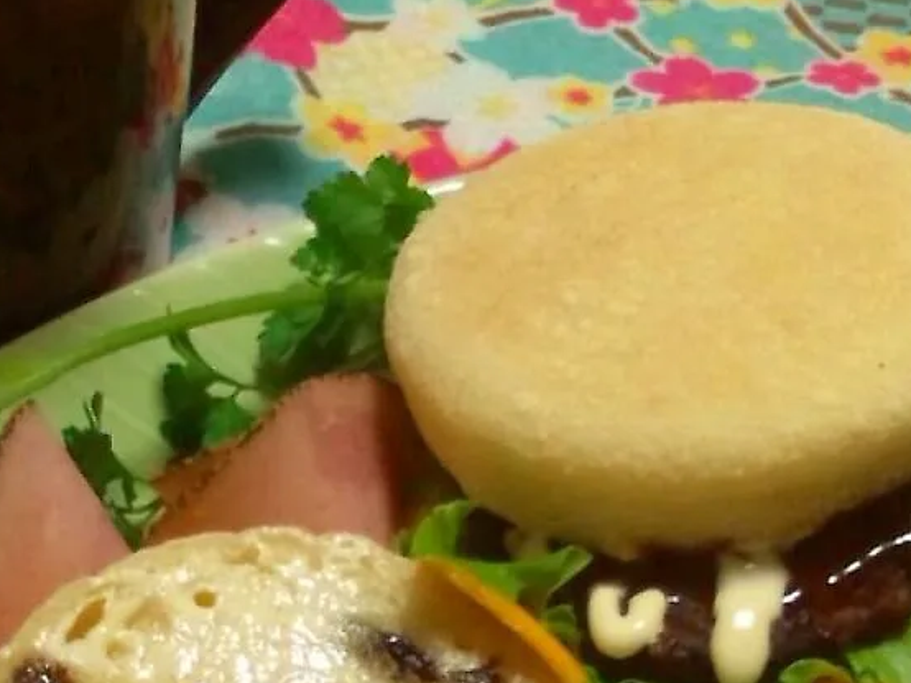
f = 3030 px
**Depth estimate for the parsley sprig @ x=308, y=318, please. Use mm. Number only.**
454

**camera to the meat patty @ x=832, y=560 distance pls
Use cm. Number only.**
40.5

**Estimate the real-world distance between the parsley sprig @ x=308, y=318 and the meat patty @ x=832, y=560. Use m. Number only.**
0.093

